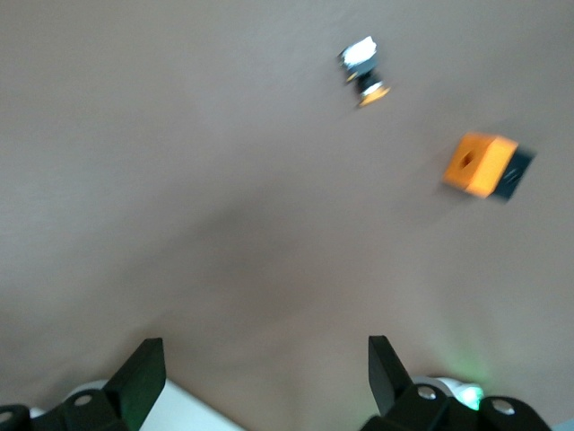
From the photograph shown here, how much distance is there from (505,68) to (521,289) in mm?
370

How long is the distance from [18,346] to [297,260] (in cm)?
49.3

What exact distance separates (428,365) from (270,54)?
59.8cm

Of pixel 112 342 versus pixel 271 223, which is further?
pixel 112 342

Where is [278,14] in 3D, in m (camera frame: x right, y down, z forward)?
(-0.014, -0.265, 0.452)

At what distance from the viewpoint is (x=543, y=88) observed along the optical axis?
498 millimetres

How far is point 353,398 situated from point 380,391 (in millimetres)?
598

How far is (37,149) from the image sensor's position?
48.7 centimetres

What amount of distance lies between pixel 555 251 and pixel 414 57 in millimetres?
408

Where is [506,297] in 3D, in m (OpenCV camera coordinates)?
(0.383, 0.142, 0.606)

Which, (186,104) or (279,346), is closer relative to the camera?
(186,104)

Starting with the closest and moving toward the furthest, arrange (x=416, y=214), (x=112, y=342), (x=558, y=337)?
(x=416, y=214) → (x=112, y=342) → (x=558, y=337)

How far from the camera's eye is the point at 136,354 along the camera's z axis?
0.495 ft

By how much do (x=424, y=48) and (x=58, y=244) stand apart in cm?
61.0

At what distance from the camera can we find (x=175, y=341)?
0.596 m

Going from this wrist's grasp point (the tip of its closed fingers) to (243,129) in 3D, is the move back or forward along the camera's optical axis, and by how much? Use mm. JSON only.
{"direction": "forward", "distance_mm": 331}

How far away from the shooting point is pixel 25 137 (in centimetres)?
48.2

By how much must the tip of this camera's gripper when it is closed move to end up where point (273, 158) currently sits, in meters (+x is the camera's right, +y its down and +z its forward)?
(-0.013, -0.145, 0.346)

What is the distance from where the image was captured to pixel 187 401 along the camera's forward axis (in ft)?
2.005

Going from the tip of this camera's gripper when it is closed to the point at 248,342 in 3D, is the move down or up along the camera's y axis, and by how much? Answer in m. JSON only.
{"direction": "down", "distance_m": 0.159}

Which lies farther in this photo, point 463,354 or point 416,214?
point 463,354

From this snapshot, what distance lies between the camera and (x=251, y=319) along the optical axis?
0.591 m

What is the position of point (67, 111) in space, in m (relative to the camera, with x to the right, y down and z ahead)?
(-0.306, -0.145, 0.475)

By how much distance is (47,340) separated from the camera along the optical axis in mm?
581

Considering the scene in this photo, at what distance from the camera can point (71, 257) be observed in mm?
540

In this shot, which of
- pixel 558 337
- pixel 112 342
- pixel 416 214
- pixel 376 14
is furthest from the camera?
pixel 558 337

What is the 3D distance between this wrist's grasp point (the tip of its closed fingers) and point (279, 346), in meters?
0.477
